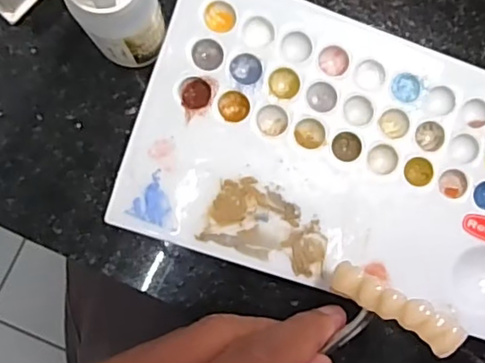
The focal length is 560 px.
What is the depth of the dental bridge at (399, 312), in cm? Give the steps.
Opposite edges: (334, 267), (460, 346)
Actual size ≈ 4.6 cm
Size in the image = √((460 - 334)² + (346 - 267)²) = 149 px
Distance = focal length × actual size / size in the image = 560 × 4.6 / 149 = 17.3 cm
